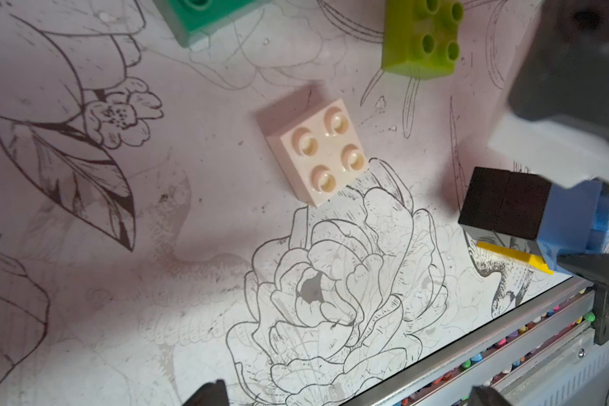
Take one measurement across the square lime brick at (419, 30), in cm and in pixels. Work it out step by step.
Real size ≈ 3.6 cm
Endpoints: (384, 27), (457, 35)
Apparent size = √((457 - 384)² + (35 - 27)²) = 73 px
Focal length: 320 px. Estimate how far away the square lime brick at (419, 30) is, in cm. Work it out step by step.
Depth = focal length × real size / apparent size = 320 × 3.6 / 73 = 15.8 cm
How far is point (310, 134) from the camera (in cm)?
12.6
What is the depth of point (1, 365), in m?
0.108
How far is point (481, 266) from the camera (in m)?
0.235
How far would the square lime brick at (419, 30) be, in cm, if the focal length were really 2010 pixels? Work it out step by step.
Depth = focal length × real size / apparent size = 2010 × 3.6 / 73 = 99.1 cm
